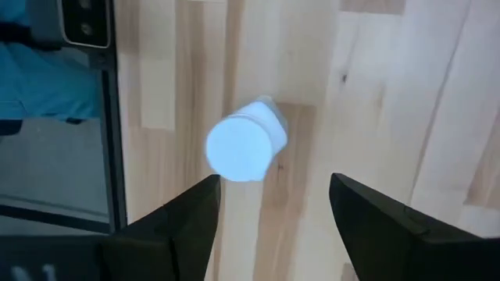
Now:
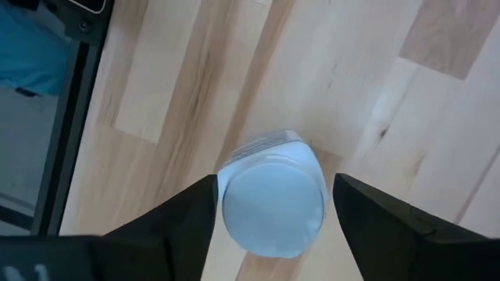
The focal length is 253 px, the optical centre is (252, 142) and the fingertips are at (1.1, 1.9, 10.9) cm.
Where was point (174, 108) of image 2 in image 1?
[179, 100]
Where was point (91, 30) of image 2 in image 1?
[105, 60]
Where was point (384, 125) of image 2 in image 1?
[344, 71]
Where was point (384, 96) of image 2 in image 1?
[337, 47]
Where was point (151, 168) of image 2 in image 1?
[175, 150]
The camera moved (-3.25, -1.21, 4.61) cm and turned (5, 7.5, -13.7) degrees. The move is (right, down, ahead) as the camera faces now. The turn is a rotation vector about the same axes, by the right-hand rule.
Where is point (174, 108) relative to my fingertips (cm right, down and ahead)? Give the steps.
Same point in image 1: (179, 100)
Lens distortion: small
With the camera's turn undone = (179, 100) rotated by (-5, -7.5, 13.7) degrees = (153, 100)
Shift in x = 153 − 174 = -21 px
Pixels from centre = 153 − 252 = -99 px
Depth = (focal length × move right − pixels from centre × move ahead) / shift = (253 × (-3.25) − (-99) × 4.61) / (-21) = (-822.25 − (-456.39)) / (-21) = -365.86 / (-21) = 17.4 cm
Right of the camera = (x − centre x) × depth / focal length = (174 − 252) × 17.4 / 253 = -5.4 cm
Down from the camera = (y − centre y) × depth / focal length = (108 − 142) × 17.4 / 253 = -2.3 cm
Offset = (right, down, depth) − fingertips = (-5.4, -2.3, 17.4) − (1.1, 1.9, 10.9) = (-6.5, -4.2, 6.5) cm
Between the fingers? no
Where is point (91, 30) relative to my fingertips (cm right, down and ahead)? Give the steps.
Same point in image 1: (105, 60)
Lens distortion: small
With the camera's turn undone = (105, 60) rotated by (-5, -7.5, 13.7) degrees = (86, 40)
Shift in y = 40 − 30 = 10 px
Pixels from centre = 40 − 142 = -102 px
Depth = (focal length × move down − pixels from centre × move ahead) / shift = (253 × (-1.21) − (-102) × 4.61) / 10 = (-306.13 − (-470.22)) / 10 = 164.09 / 10 = 16.4 cm
Right of the camera ≈ -10.6 cm
Down from the camera ≈ -7.4 cm
Offset = (right, down, depth) − fingertips = (-10.6, -7.4, 16.4) − (1.1, 1.9, 10.9) = (-11.7, -9.3, 5.5) cm
Between the fingers? no
